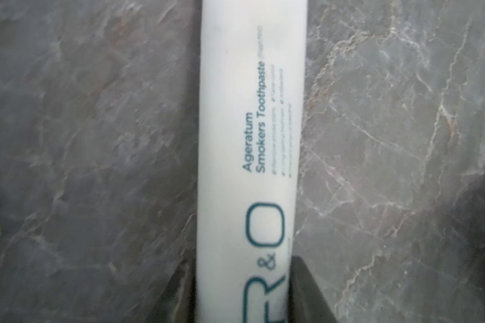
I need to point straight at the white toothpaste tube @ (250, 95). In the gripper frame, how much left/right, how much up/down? You'd move 0.5 centimeters right and 5.4 centimeters up.
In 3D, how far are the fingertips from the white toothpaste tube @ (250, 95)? 5.9 centimeters in a straight line.
